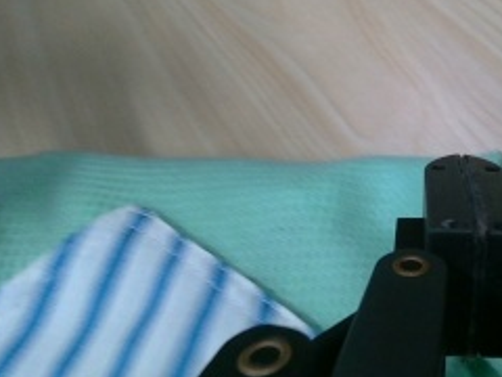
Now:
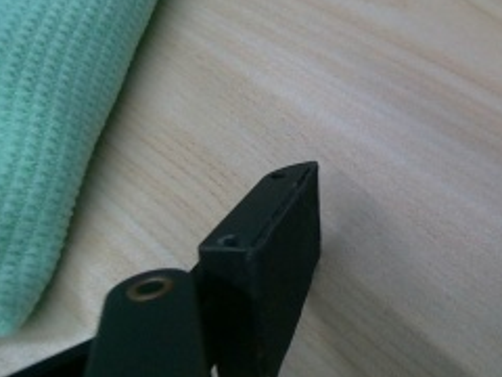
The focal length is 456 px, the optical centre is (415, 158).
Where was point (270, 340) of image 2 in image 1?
on the gripper
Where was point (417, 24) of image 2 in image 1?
out of view
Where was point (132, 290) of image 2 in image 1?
on the gripper
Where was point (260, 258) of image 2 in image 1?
on the gripper
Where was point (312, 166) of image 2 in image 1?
on the gripper
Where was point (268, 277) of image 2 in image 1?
on the gripper
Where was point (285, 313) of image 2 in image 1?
on the gripper
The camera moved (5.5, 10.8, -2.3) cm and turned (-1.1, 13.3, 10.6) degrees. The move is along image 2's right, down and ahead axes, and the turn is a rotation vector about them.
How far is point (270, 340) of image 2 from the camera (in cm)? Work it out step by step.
Match in image 1: it moves with the camera, so can't triangulate
Depth by eye: about 6.6 cm
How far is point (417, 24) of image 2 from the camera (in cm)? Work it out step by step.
Match in image 1: out of view, so can't triangulate
Depth by eye: about 14.2 cm
